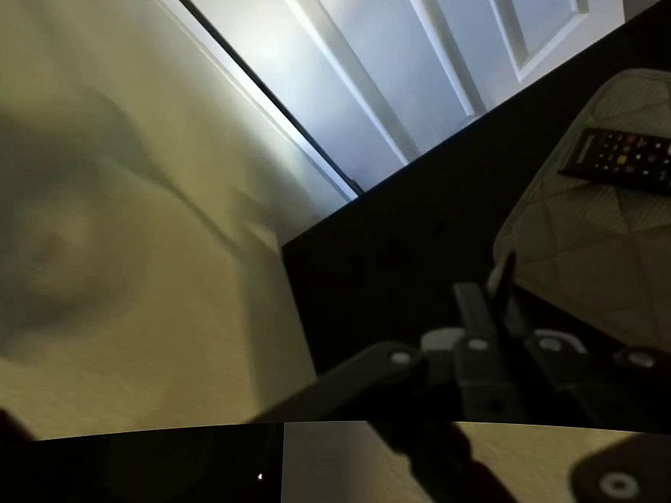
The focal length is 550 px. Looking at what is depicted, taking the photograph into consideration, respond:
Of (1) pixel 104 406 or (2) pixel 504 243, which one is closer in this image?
(1) pixel 104 406

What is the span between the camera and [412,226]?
0.512 m

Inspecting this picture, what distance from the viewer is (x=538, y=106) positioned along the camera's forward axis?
1.627ft

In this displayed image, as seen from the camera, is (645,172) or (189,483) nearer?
(189,483)

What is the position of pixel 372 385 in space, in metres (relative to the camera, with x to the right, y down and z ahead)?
(0.007, 0.026, 0.108)

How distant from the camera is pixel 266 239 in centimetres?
58.0

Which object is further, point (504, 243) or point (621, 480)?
point (504, 243)

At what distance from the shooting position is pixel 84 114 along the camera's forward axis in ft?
1.337

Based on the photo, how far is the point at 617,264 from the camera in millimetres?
379

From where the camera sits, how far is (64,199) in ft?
1.094

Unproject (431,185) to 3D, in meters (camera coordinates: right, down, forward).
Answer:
(0.092, -0.063, 0.522)

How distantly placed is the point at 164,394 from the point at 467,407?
25.1cm

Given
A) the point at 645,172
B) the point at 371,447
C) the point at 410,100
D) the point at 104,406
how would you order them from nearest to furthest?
the point at 371,447
the point at 104,406
the point at 645,172
the point at 410,100

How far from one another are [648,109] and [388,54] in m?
0.673

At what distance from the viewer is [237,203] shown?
570mm

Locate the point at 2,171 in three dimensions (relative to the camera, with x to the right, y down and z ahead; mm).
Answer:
(-171, -41, 301)

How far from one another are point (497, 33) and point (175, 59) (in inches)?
29.46

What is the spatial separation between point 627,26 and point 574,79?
0.068 metres

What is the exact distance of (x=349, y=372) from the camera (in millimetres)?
113

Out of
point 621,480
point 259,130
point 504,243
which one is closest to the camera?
point 621,480

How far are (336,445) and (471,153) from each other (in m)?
0.452

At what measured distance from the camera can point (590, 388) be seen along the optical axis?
9.8cm

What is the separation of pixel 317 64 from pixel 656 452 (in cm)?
94.4
